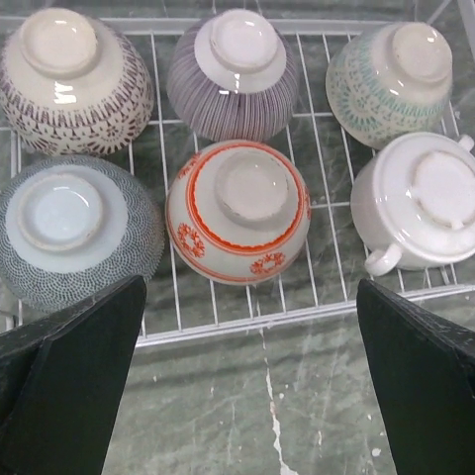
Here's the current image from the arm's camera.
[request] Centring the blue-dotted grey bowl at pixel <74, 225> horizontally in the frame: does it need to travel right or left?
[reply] right
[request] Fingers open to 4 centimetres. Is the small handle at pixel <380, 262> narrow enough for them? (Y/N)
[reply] Y.
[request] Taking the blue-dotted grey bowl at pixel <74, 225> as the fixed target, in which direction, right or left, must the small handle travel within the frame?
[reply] left
